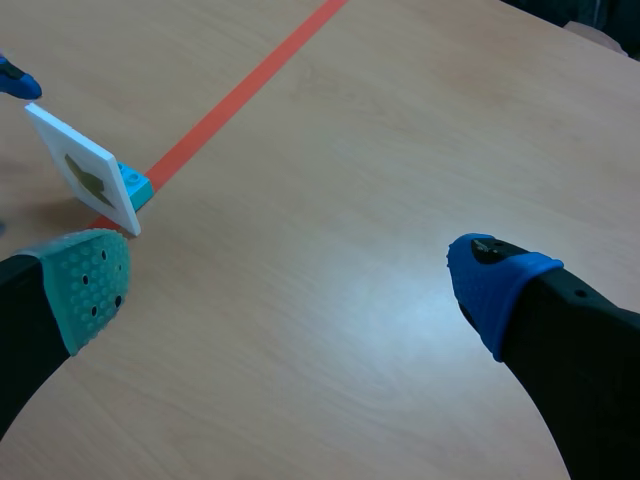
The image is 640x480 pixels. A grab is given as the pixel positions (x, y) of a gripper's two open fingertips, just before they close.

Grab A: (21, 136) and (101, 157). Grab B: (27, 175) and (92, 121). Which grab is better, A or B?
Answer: B

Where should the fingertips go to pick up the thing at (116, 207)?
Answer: [[43, 182], [114, 137]]

